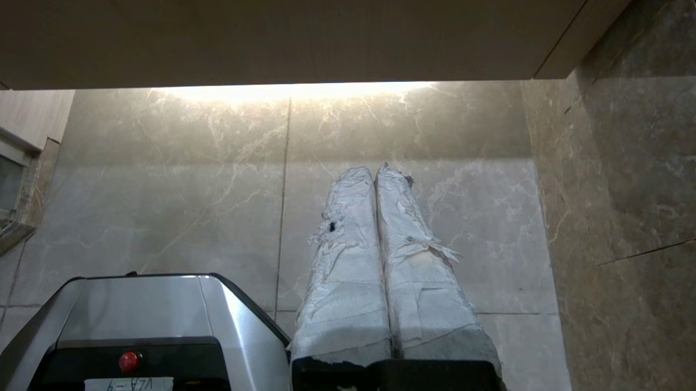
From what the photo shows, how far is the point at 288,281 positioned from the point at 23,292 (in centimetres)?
54.1

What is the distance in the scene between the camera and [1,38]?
546 mm

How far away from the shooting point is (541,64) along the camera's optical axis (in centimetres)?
62.4

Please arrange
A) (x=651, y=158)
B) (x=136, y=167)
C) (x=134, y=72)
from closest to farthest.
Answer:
1. (x=651, y=158)
2. (x=134, y=72)
3. (x=136, y=167)

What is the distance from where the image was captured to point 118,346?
0.49 m

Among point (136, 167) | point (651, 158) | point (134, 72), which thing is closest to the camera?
point (651, 158)

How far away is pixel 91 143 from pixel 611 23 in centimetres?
101.6

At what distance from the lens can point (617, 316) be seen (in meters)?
0.55

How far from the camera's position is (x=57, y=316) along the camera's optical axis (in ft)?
1.70

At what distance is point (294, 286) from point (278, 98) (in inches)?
16.75

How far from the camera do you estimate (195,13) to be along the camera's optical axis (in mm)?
509

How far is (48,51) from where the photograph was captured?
0.57 m

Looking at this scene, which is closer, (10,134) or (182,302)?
(182,302)

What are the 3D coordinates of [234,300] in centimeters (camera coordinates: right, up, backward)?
(-16.1, -14.9, -52.5)

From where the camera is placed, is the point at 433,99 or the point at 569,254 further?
the point at 433,99

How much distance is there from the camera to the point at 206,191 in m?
0.80

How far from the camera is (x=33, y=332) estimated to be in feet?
1.70

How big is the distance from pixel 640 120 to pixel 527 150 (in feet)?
0.93

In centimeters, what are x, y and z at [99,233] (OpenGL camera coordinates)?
(-52.3, -8.1, -77.6)

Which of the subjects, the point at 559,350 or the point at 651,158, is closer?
the point at 651,158

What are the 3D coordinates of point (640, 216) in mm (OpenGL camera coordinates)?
(392, -29, -509)

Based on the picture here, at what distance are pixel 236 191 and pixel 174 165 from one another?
0.515 feet

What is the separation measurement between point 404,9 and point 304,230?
0.44 meters
